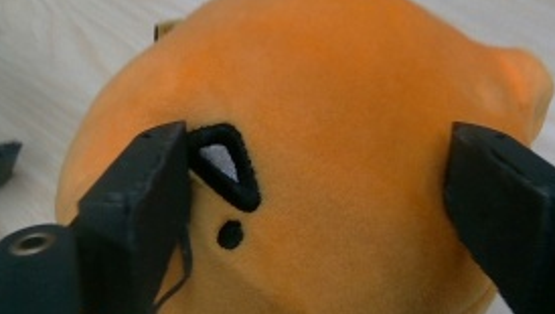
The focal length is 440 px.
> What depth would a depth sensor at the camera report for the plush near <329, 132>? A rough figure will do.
9 cm
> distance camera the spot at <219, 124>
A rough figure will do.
9 cm
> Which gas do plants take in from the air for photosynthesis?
Carbon dioxide
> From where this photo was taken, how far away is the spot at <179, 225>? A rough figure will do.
9 cm
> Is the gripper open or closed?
The gripper is open, with its fingers wide apart.
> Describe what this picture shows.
A close-up of a soft orange plush toy with black embroidered markings, seen between two dark gripper fingers above a pale surface.
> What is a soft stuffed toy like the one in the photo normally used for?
Playing and cuddling
